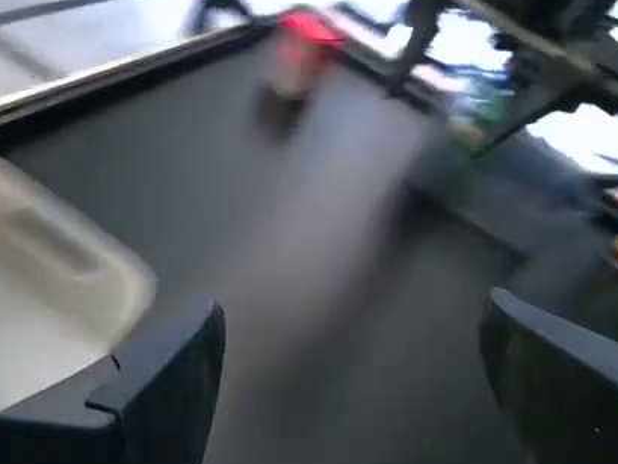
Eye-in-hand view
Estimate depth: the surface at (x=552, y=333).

Around 8.2 cm.

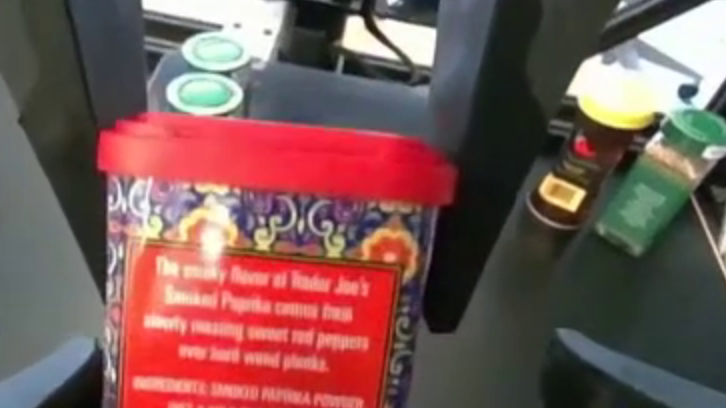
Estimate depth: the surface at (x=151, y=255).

Around 7.3 cm.

